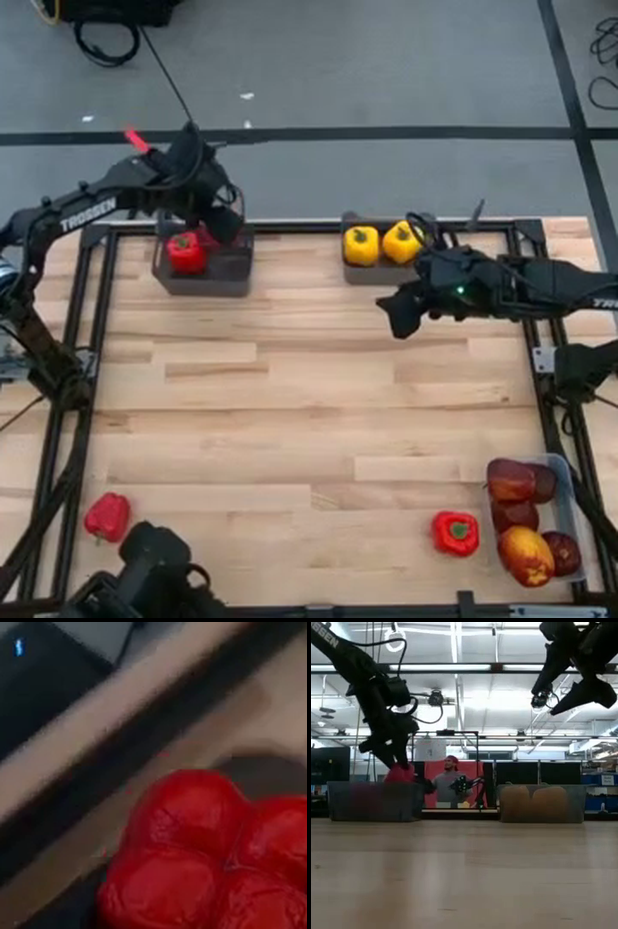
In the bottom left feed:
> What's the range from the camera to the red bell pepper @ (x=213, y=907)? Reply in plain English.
The distance from the camera to the red bell pepper @ (x=213, y=907) is 8.8 cm.
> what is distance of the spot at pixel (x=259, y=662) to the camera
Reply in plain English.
The spot at pixel (x=259, y=662) sits 25.0 cm from the camera.
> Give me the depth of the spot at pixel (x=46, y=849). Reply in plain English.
In camera coordinates, the spot at pixel (x=46, y=849) has a depth of 22.7 cm.
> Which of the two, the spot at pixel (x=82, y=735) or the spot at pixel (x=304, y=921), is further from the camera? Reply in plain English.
From the camera's viewpoint, the farther of the spot at pixel (x=82, y=735) and the spot at pixel (x=304, y=921) is the spot at pixel (x=82, y=735).
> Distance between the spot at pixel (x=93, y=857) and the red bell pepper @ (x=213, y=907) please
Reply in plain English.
The segment joining the spot at pixel (x=93, y=857) and the red bell pepper @ (x=213, y=907) has a length of 14.6 cm.
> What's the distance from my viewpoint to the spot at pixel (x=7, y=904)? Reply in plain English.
The estimated depth of the spot at pixel (x=7, y=904) from the camera is 22.1 cm.
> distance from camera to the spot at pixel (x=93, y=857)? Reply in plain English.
Relative to the camera, the spot at pixel (x=93, y=857) sits at a depth of 22.8 cm.
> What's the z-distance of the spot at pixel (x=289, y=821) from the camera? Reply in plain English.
The photo places the spot at pixel (x=289, y=821) at a depth of 9.7 cm.
